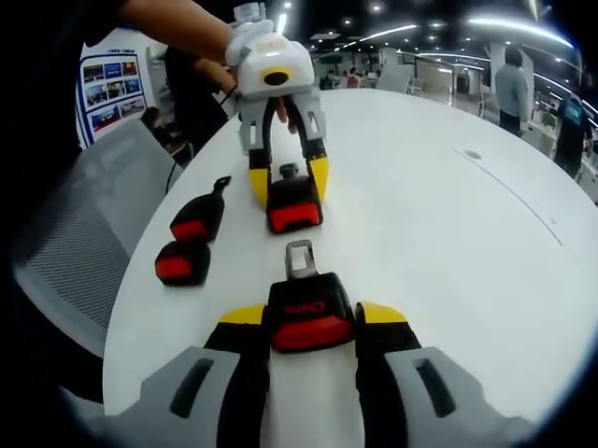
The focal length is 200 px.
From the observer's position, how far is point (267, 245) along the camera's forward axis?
18.4 centimetres

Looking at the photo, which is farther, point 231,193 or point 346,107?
point 346,107

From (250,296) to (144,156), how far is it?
0.411 m

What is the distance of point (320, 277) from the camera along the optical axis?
0.415 ft

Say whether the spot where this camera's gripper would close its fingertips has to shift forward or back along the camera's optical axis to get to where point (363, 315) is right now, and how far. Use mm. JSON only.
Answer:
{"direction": "back", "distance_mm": 35}

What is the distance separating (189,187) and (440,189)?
0.414 m

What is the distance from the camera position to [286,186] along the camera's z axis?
208 millimetres

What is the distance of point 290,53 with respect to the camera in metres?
0.135

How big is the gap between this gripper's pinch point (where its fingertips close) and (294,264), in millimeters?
42

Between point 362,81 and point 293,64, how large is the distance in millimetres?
5116

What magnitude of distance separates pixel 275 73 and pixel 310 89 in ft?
0.138

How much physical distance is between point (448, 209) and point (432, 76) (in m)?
5.988

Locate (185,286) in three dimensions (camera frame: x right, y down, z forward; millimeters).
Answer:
(-115, 63, 156)

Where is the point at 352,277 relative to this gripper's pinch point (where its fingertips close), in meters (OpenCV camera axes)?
(0.032, -0.018, 0.018)

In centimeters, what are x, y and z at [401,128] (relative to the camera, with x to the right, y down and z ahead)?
(24.0, -23.2, 41.5)

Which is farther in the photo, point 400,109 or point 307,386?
point 400,109

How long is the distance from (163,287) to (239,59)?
238 mm

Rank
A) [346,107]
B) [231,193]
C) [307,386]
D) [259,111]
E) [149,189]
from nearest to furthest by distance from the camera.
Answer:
[307,386]
[259,111]
[231,193]
[149,189]
[346,107]

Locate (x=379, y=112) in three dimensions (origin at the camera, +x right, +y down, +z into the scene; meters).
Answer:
(0.254, -0.370, 0.570)

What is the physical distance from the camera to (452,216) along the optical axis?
0.170 metres

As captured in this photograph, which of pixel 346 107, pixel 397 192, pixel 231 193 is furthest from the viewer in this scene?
pixel 346 107

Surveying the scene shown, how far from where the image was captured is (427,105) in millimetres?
717

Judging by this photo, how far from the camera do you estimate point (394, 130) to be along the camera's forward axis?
0.404m

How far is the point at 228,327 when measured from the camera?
0.077 m

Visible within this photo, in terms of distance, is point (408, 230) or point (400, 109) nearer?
point (408, 230)

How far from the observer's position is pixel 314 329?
3.80 inches

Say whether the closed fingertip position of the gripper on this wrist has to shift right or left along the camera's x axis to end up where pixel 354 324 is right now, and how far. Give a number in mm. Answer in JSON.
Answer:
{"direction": "right", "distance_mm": 24}
